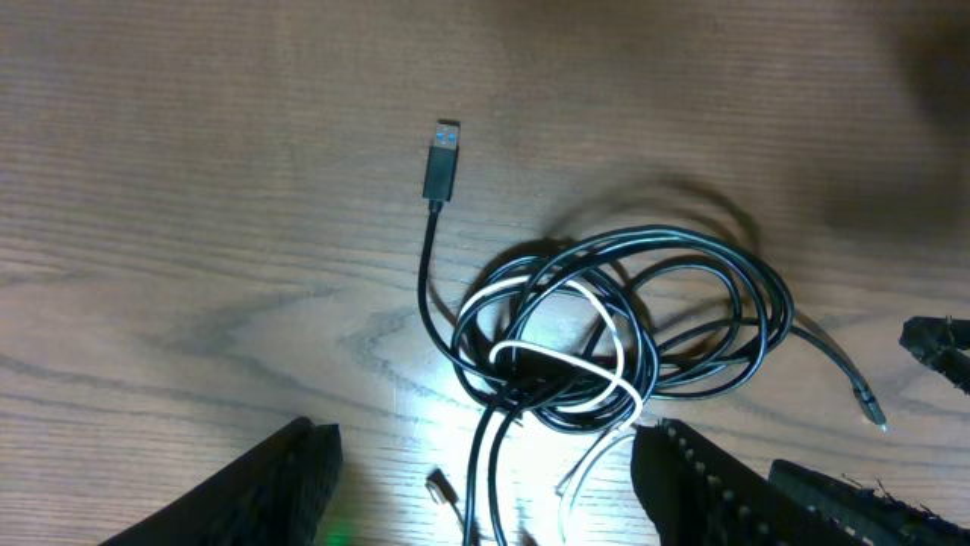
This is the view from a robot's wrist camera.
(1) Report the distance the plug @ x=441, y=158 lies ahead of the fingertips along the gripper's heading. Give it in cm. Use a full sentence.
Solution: Projected onto the approach axis, the distance from the fingertips to the plug @ x=441, y=158 comes to 18.7 centimetres.
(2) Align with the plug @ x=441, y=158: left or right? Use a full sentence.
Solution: With respect to the fingers, the plug @ x=441, y=158 is located on the left.
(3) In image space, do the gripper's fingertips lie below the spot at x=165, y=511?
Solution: No.
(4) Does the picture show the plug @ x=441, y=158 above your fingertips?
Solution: Yes.
